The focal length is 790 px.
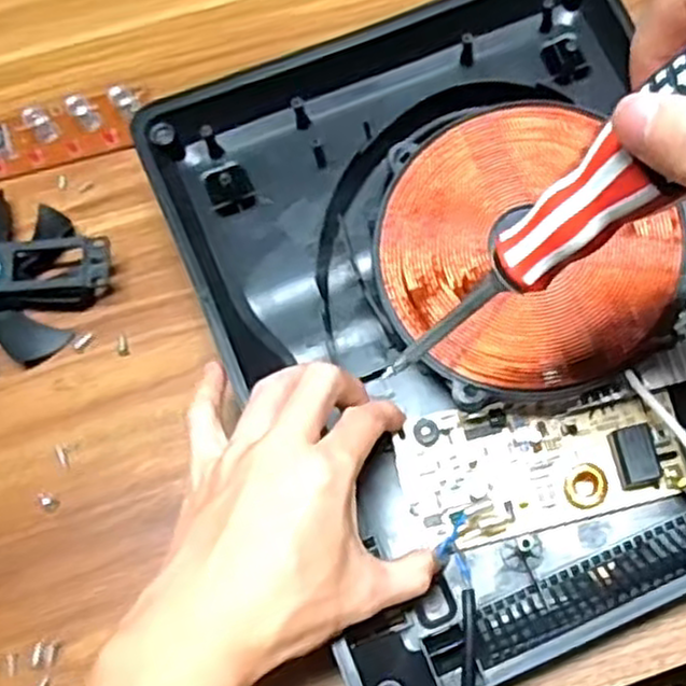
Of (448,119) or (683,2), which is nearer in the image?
(683,2)

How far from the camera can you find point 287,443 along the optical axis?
1.133ft

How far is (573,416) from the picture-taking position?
0.394 m

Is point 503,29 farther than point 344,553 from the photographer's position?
Yes

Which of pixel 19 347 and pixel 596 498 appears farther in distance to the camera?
pixel 19 347

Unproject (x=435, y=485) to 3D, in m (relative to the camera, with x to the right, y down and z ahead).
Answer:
(0.048, 0.073, 0.397)

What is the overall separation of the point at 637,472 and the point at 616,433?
23 millimetres

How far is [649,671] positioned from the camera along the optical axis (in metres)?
0.368

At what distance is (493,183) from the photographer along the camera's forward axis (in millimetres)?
419

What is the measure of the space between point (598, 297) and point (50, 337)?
1.000 ft

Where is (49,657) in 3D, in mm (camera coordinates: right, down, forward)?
(-148, 164, 429)

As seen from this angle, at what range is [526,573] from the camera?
1.250ft

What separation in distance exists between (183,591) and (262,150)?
0.261m

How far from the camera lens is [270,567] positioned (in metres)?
0.320

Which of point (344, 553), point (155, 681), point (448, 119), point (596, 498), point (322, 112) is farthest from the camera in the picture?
point (322, 112)

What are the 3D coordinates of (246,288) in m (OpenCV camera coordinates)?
(-0.048, -0.027, 0.451)

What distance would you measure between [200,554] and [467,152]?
242 millimetres

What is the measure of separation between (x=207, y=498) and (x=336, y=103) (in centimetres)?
25.0

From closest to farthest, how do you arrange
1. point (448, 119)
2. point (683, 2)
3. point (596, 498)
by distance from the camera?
point (683, 2)
point (596, 498)
point (448, 119)

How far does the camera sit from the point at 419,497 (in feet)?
1.300

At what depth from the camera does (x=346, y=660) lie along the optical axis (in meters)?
0.346

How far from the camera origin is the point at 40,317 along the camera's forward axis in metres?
0.494

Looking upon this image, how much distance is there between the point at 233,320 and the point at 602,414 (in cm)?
19.9
